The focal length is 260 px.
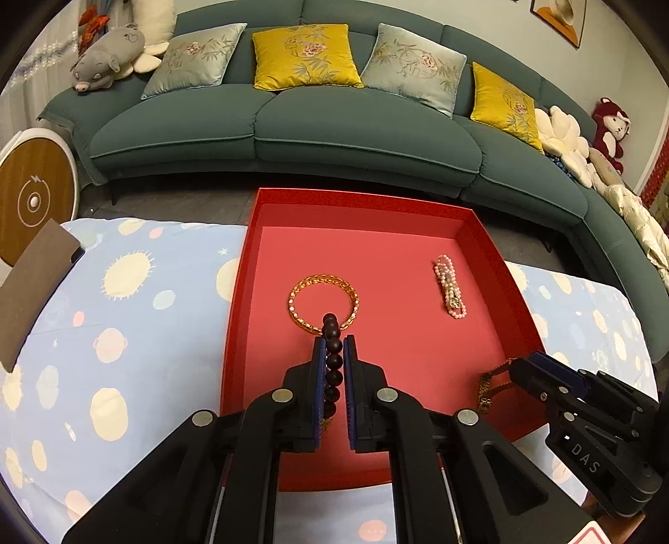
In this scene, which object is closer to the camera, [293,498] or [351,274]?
[293,498]

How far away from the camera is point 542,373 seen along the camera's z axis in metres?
0.112

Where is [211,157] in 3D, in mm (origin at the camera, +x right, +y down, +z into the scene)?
(-376, -372, 655)

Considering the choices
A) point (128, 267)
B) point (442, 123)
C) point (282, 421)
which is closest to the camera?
point (282, 421)

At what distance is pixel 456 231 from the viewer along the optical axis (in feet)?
0.947

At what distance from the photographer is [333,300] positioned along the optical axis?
0.221 m

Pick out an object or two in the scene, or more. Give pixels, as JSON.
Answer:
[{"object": "bunched pink pearl strand", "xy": [450, 288]}, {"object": "orange-gold open chain bangle", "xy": [324, 303]}]

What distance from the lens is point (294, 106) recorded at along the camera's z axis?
627mm

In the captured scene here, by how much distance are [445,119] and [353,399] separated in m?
0.982

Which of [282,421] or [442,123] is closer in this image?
[282,421]

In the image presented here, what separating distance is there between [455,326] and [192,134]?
790 millimetres

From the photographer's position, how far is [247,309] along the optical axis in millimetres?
193

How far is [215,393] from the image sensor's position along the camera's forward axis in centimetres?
15.9

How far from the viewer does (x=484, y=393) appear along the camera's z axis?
0.175 meters

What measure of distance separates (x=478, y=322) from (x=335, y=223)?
179 millimetres

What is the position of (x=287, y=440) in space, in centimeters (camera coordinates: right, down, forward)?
(-1.3, 4.4, 6.1)

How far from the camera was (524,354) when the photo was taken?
17.9 centimetres

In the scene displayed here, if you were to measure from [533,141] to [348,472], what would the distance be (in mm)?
1371
